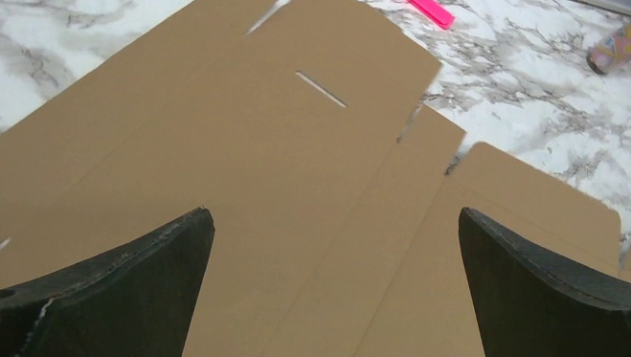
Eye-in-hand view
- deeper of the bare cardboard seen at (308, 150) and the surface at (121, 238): The bare cardboard seen at (308, 150).
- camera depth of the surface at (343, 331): 326 mm.
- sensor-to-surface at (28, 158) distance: 316 mm.
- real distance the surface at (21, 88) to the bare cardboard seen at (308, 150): 227 mm.
